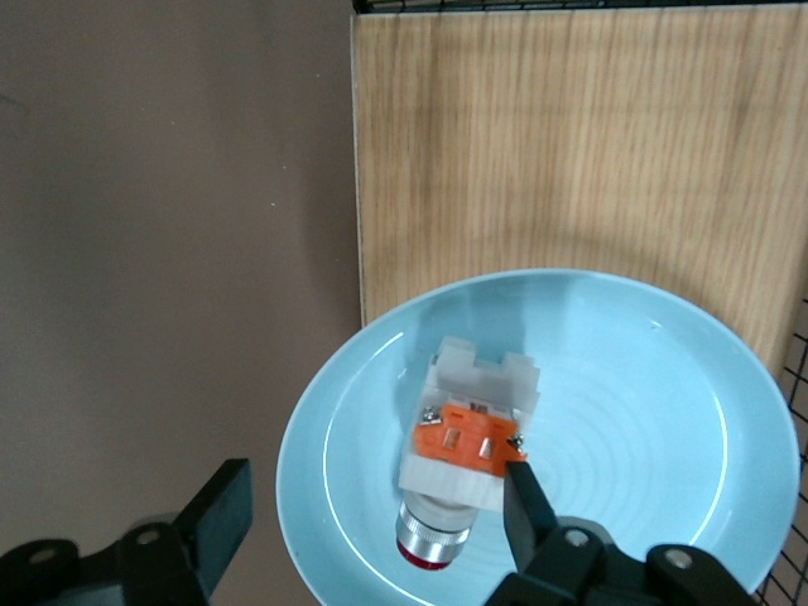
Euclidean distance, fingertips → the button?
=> About 0.035 meters
